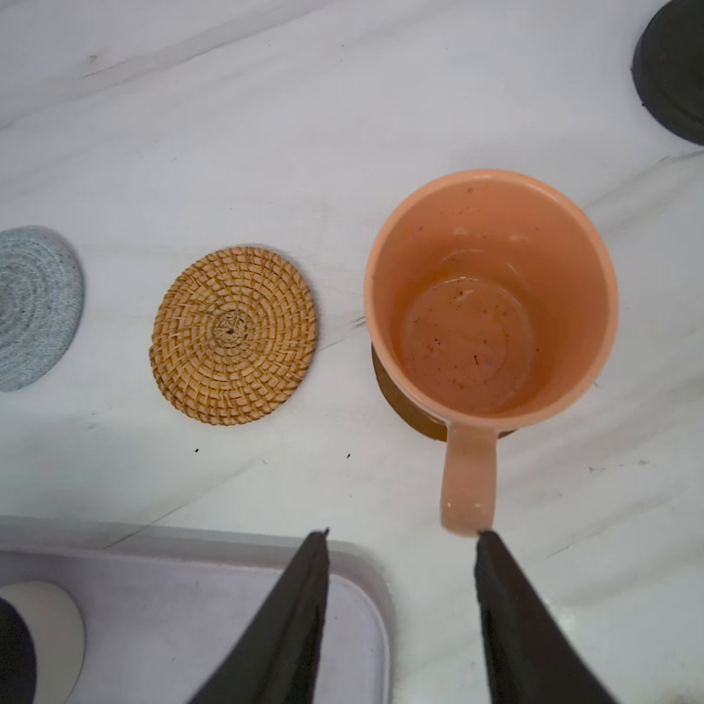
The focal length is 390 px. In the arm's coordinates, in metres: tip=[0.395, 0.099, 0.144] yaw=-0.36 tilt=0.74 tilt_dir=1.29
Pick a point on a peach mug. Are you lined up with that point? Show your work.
Peach mug: pixel (513, 297)
Where the gripper would land if lowered vertically: (419, 502)
Gap right in the image ~ 0.053 m
Gap up in the image ~ 0.104 m
Image right, in the arm's axes = (cos(yaw), sin(yaw)) = (cos(-0.36), sin(-0.36)) = (0.936, -0.352)
Image up, in the arm's axes = (-sin(yaw), cos(yaw)) = (0.352, 0.936)
Move = gap right * image right + gap up * image up = 0.053 * (0.936, -0.352) + 0.104 * (0.352, 0.936) = (0.086, 0.079) m
Goal = tip + move = (0.395, 0.099) + (0.086, 0.079) = (0.481, 0.178) m
Length of the move = sqrt(0.086**2 + 0.079**2) = 0.117 m
Lined up (within 0.02 m)? 0.117 >= 0.02, so no
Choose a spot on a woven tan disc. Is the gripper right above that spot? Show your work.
Woven tan disc: pixel (235, 318)
Where the gripper would land if lowered vertically: (419, 502)
Gap right in the image ~ -0.117 m
Gap up in the image ~ 0.100 m
Image right, in the arm's axes = (cos(yaw), sin(yaw)) = (cos(-0.36), sin(-0.36)) = (0.936, -0.352)
Image up, in the arm's axes = (-sin(yaw), cos(yaw)) = (0.352, 0.936)
Move = gap right * image right + gap up * image up = -0.117 * (0.936, -0.352) + 0.100 * (0.352, 0.936) = (-0.074, 0.135) m
Goal = tip + move = (0.395, 0.099) + (-0.074, 0.135) = (0.321, 0.234) m
Length of the move = sqrt((-0.074)**2 + 0.135**2) = 0.154 m
Lined up (within 0.02 m)? 0.154 >= 0.02, so no
